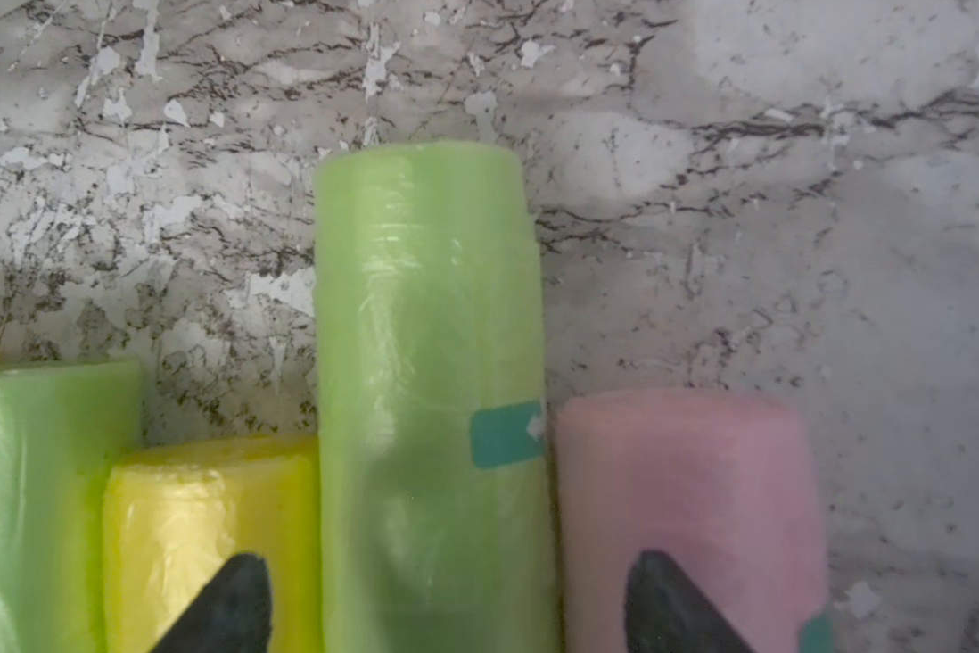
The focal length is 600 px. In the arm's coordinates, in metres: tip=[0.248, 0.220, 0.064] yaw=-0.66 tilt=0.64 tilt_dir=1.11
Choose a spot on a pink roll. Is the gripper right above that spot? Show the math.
Pink roll: pixel (692, 489)
Going straight down, the gripper lands at: (446, 560)
Gap right in the image ≈ 0.044 m
Gap up in the image ≈ 0.012 m
Image right, in the arm's axes = (cos(yaw), sin(yaw)) = (cos(-0.66), sin(-0.66)) = (0.790, -0.613)
Image up, in the arm's axes = (-sin(yaw), cos(yaw)) = (0.613, 0.790)
Move = gap right · image right + gap up · image up = 0.044 · (0.790, -0.613) + 0.012 · (0.613, 0.790) = (0.042, -0.017) m
Goal = tip + move = (0.248, 0.220) + (0.042, -0.017) = (0.290, 0.203) m
Distance to move = √(0.042² + (-0.017)²) = 0.045 m
Lined up (within 0.02 m)? 0.045 ≥ 0.02, so no
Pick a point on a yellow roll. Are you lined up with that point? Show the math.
Yellow roll: pixel (209, 516)
Going straight down, the gripper lands at: (446, 560)
Gap right in the image ≈ -0.049 m
Gap up in the image ≈ 0.003 m
Image right, in the arm's axes = (cos(yaw), sin(yaw)) = (cos(-0.66), sin(-0.66)) = (0.790, -0.613)
Image up, in the arm's axes = (-sin(yaw), cos(yaw)) = (0.613, 0.790)
Move = gap right · image right + gap up · image up = -0.049 · (0.790, -0.613) + 0.003 · (0.613, 0.790) = (-0.037, 0.032) m
Goal = tip + move = (0.248, 0.220) + (-0.037, 0.032) = (0.211, 0.252) m
Distance to move = √((-0.037)² + 0.032²) = 0.049 m
Lined up (within 0.02 m)? 0.049 ≥ 0.02, so no
